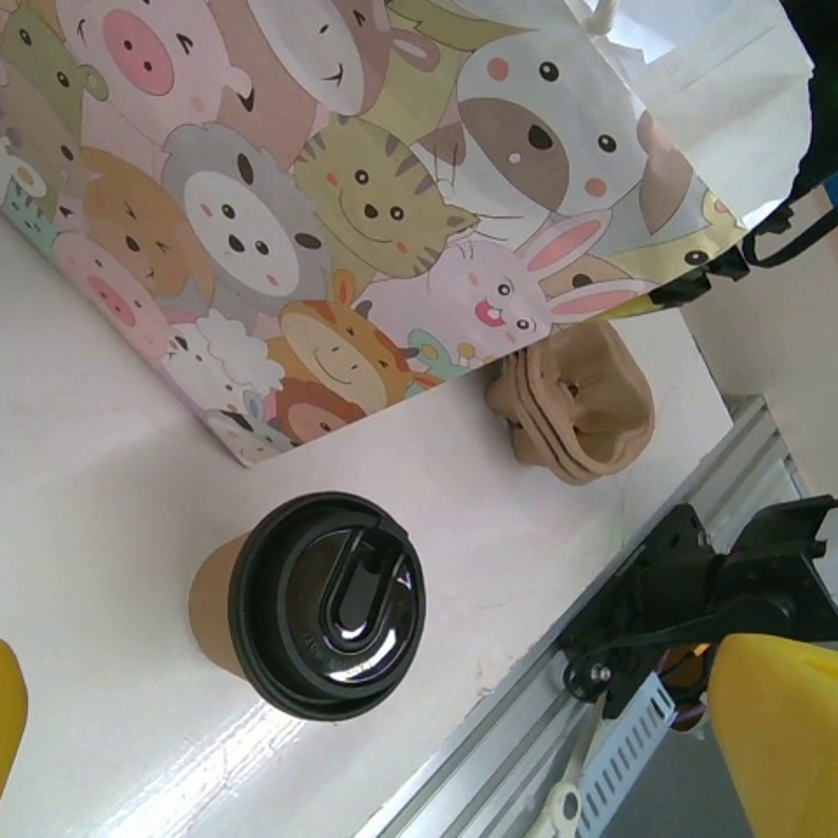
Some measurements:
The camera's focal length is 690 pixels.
sensor-to-black lid at (327, 597) distance: 259 mm
sideways alignment to the black lid at (327, 597): Left by 13 mm
